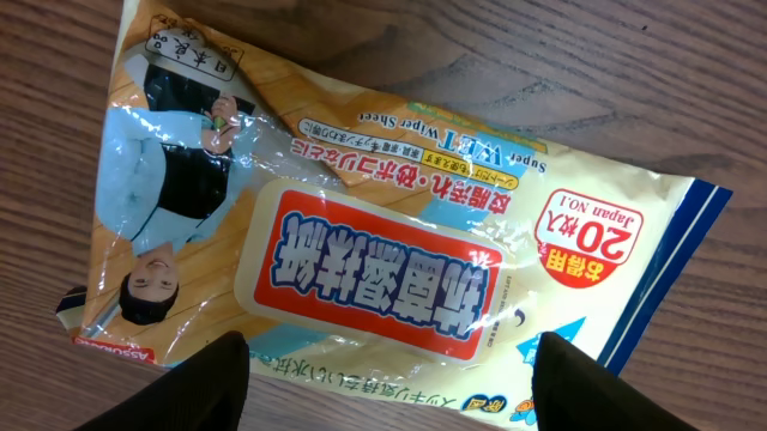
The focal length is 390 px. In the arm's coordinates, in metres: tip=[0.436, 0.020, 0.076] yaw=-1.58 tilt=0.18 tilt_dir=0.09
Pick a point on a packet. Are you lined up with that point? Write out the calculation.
Packet: at (337, 222)
Where the gripper would land: (385, 274)
Offset right in the image ≈ -0.017 m
Offset up in the image ≈ 0.019 m
Image right, in the arm's axes = (cos(yaw), sin(yaw)) = (cos(-1.58), sin(-1.58)) = (-0.009, -1.000)
Image up, in the arm's axes = (-sin(yaw), cos(yaw)) = (1.000, -0.009)
Move = offset right × image right + offset up × image up = -0.017 × (-0.009, -1.000) + 0.019 × (1.000, -0.009) = (0.019, 0.017) m
Target = tip + move = (0.436, 0.020) + (0.019, 0.017) = (0.455, 0.037) m
Distance to move = √(0.019² + 0.017²) = 0.025 m
Lined up (within 0.02 m)? 0.025 ≥ 0.02, so no
